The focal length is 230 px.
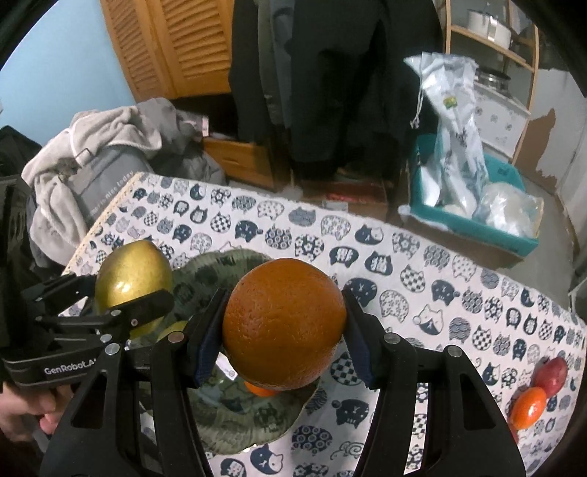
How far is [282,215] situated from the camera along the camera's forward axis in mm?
339

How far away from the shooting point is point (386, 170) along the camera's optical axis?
0.571 m

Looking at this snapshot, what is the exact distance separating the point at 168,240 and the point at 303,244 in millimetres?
241

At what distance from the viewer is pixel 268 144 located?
703 mm

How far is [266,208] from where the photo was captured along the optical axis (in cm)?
34.8

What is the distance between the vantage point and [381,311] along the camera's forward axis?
0.231 metres

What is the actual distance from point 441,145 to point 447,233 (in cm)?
17.6

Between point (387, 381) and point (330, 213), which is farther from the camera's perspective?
point (330, 213)

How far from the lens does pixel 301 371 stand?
0.250 ft

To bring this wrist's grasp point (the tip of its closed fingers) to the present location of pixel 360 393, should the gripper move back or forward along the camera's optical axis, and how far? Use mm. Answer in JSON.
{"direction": "forward", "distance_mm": 55}

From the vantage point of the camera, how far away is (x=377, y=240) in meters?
0.283

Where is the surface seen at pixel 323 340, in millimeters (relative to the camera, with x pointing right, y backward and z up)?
(15, -79, -39)

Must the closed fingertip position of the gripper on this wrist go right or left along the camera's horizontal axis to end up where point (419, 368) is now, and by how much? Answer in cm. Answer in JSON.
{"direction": "right", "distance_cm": 4.6}

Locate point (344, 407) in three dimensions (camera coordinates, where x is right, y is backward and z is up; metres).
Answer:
(0.062, -0.177, -0.173)

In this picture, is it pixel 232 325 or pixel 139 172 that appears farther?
pixel 139 172

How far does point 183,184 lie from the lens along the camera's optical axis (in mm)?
411

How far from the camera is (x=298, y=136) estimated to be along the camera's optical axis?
0.463 m

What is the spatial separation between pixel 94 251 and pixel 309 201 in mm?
633

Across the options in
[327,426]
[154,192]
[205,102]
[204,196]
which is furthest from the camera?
[205,102]

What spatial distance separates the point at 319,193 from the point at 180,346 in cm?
73.0

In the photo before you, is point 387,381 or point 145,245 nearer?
point 387,381

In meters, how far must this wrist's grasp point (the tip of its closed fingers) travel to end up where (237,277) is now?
0.194

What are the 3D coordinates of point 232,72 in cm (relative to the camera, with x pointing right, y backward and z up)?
(-13.1, -45.2, 41.9)

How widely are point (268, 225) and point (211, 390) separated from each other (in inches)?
9.63

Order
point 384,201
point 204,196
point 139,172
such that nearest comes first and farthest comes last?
point 204,196 → point 139,172 → point 384,201

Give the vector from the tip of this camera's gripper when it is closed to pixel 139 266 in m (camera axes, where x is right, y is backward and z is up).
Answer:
(-0.104, -0.008, 0.016)

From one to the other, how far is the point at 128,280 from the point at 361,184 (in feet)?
2.268
